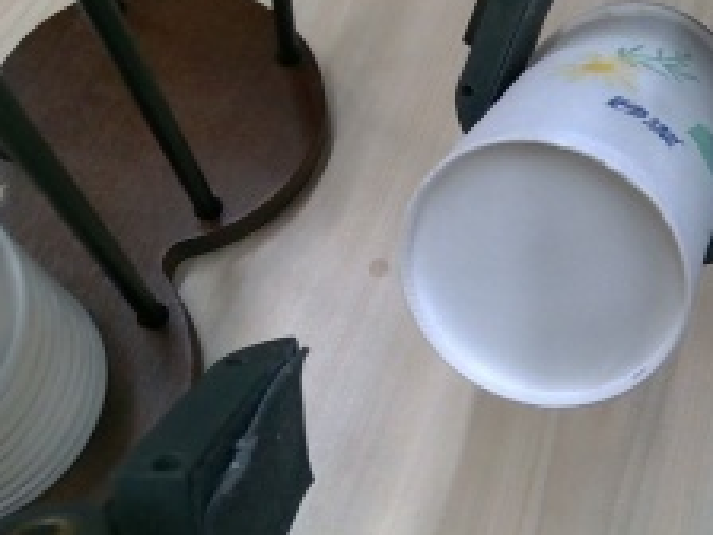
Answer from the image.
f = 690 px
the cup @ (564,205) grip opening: 4.8cm
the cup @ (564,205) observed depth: 11.6cm
